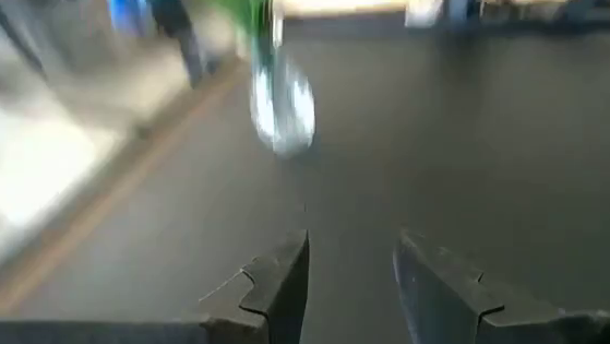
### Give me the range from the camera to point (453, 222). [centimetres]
31.3 centimetres

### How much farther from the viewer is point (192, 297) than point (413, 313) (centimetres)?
23.9 centimetres

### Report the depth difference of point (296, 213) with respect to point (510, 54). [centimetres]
-11.5 centimetres

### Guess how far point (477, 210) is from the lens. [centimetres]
31.6 centimetres

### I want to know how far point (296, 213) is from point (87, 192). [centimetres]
28.2 centimetres

